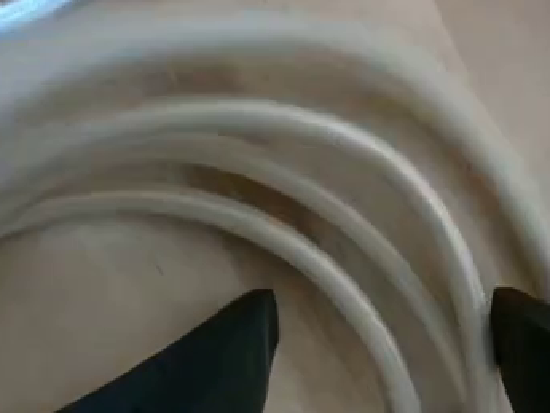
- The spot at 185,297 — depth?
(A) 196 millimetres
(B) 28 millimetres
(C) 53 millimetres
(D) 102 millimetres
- D
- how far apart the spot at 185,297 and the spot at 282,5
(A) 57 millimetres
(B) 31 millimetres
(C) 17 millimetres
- A
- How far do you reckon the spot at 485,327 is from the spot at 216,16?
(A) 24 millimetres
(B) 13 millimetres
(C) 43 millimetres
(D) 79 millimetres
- D
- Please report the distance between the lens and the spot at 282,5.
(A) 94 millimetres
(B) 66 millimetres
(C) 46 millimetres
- A
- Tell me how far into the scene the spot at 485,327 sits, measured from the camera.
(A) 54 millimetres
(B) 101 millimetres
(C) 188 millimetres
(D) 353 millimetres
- B
